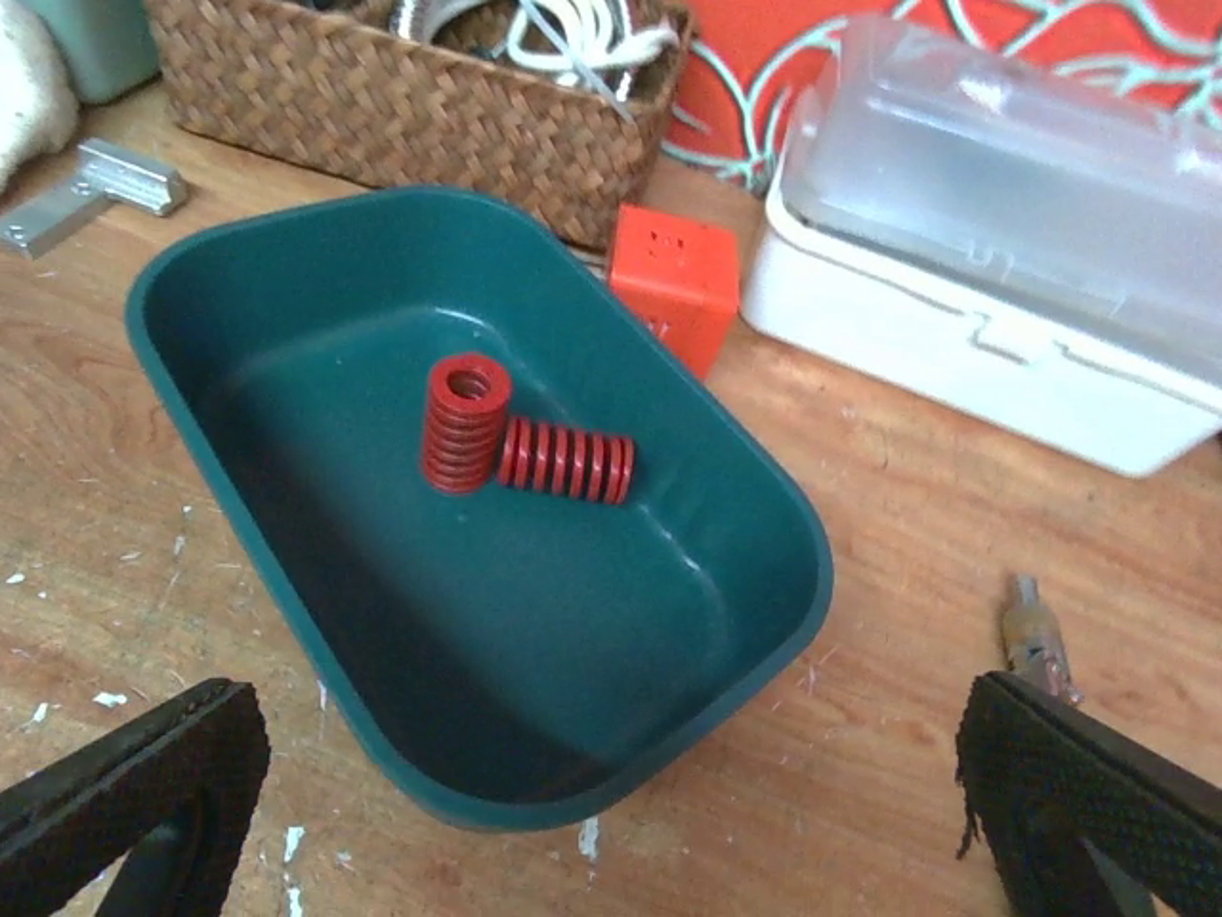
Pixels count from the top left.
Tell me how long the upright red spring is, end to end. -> 5.8 centimetres.
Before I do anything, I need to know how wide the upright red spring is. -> 2.8 centimetres.
